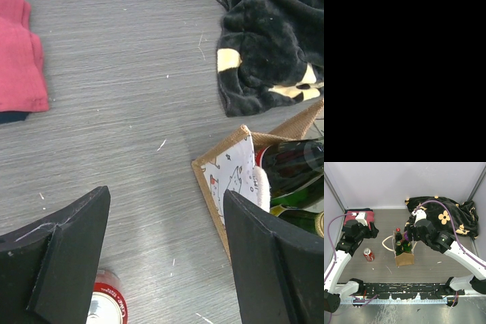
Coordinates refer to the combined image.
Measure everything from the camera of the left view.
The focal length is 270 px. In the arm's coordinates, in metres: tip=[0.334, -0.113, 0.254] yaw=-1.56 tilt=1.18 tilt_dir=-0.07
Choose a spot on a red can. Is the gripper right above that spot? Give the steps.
Red can: at (107, 307)
Spot straight below the gripper: (133, 222)
Gap right in the image ≈ -0.029 m
Gap up in the image ≈ -0.086 m
Image right, in the arm's axes = (cos(yaw), sin(yaw)) = (cos(-1.56), sin(-1.56)) = (0.011, -1.000)
Image up, in the arm's axes = (-sin(yaw), cos(yaw)) = (1.000, 0.011)
Move = gap right × image right + gap up × image up = -0.029 × (0.011, -1.000) + (-0.086) × (1.000, 0.011) = (-0.086, 0.028) m
Goal = tip + move = (0.334, -0.113) + (-0.086, 0.028) = (0.248, -0.085) m
Distance to move = √((-0.086)² + 0.028²) = 0.090 m
Lined up (within 0.02 m)? 0.090 ≥ 0.02, so no
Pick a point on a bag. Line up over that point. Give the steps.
Bag: at (224, 175)
Spot straight below the gripper: (133, 222)
Gap right in the image ≈ 0.112 m
Gap up in the image ≈ 0.058 m
Image right, in the arm's axes = (cos(yaw), sin(yaw)) = (cos(-1.56), sin(-1.56)) = (0.011, -1.000)
Image up, in the arm's axes = (-sin(yaw), cos(yaw)) = (1.000, 0.011)
Move = gap right × image right + gap up × image up = 0.112 × (0.011, -1.000) + 0.058 × (1.000, 0.011) = (0.059, -0.111) m
Goal = tip + move = (0.334, -0.113) + (0.059, -0.111) = (0.393, -0.224) m
Distance to move = √(0.059² + (-0.111)²) = 0.126 m
Lined up already (within 0.02 m)? 0.126 ≥ 0.02, so no
